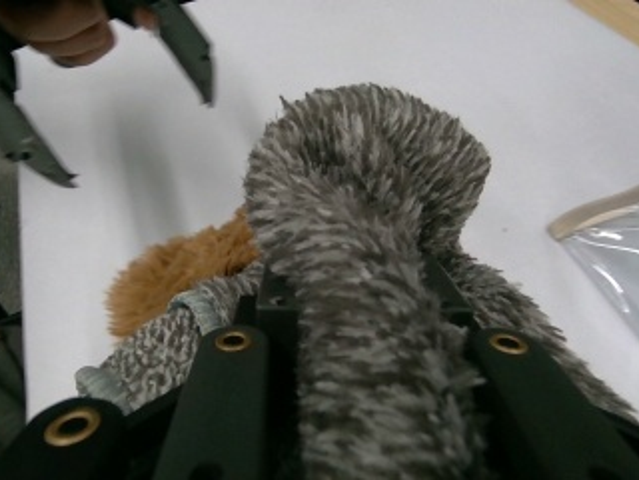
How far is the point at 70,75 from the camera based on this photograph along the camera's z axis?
1.249 ft

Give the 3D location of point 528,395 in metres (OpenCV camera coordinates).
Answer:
(0.029, 0.022, 0.061)

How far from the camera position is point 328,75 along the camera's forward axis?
36.8cm

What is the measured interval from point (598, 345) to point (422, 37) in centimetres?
29.6

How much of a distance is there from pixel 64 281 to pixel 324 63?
26.8cm

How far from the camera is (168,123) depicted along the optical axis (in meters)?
0.340

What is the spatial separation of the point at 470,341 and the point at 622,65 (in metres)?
0.401

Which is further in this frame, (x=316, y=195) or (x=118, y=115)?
(x=118, y=115)

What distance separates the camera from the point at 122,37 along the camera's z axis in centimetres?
41.4

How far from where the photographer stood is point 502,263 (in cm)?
25.9

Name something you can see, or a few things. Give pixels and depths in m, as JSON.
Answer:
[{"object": "grey cloth", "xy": [368, 201], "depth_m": 0.088}]

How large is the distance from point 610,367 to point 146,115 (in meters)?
0.353

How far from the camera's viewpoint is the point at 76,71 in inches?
15.08

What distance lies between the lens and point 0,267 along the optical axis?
108.8 centimetres

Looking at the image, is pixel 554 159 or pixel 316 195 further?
pixel 554 159

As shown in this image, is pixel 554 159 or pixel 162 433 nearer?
pixel 162 433

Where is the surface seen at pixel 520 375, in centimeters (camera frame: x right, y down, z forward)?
(3.0, 2.0, 6.5)

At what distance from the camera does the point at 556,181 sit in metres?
0.295
